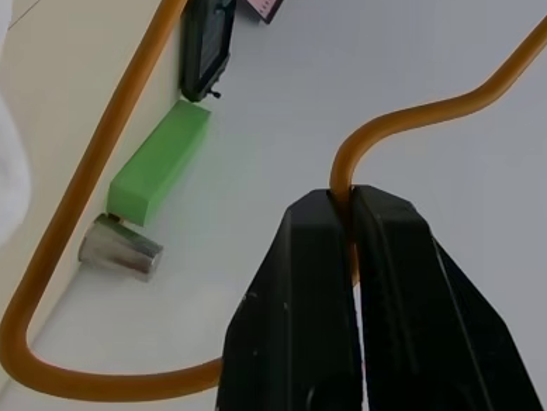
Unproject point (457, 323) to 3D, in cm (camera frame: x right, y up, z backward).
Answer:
(2.2, -1.4, -6.6)

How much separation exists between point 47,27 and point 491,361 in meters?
0.35

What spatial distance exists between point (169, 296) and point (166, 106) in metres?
0.23

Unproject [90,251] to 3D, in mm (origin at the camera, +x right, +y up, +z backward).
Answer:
(-207, -51, -640)

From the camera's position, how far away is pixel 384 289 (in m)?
0.07

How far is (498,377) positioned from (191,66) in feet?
1.93

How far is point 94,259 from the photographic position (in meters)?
0.64

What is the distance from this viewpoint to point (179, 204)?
71.0 centimetres

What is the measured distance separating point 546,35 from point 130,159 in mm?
551

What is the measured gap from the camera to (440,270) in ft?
0.24

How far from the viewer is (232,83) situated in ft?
2.52

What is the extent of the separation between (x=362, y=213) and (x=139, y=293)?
0.61 meters

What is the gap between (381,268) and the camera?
0.07 meters

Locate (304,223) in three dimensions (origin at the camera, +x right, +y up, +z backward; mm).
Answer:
(5, -2, -82)

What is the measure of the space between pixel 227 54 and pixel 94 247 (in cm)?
27.6

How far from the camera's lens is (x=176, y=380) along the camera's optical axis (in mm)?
98

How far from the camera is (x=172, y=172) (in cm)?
63.4

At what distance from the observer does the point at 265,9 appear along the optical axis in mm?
798
